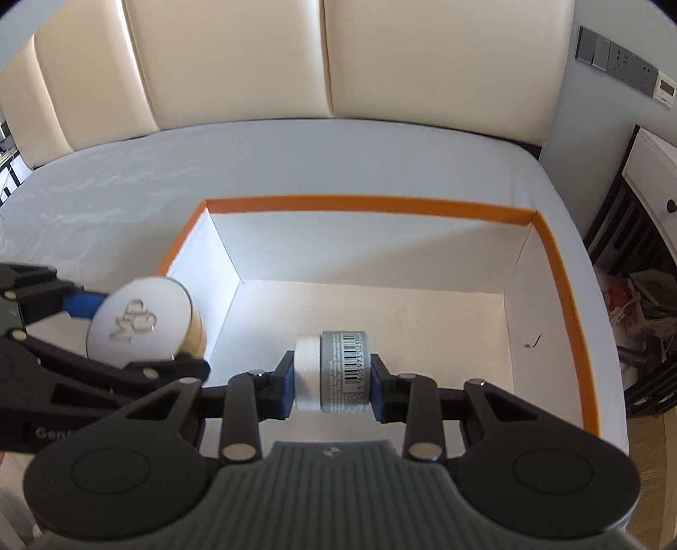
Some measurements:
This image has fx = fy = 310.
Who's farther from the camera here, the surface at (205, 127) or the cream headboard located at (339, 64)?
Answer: The surface at (205, 127)
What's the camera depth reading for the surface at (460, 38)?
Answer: 0.398 metres
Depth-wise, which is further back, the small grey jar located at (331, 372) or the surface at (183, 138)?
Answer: The surface at (183, 138)
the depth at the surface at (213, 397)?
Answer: 0.084 metres
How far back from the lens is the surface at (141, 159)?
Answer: 0.606 metres
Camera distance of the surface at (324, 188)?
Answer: 0.446 metres
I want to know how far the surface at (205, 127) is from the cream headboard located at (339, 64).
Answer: 0.352 metres
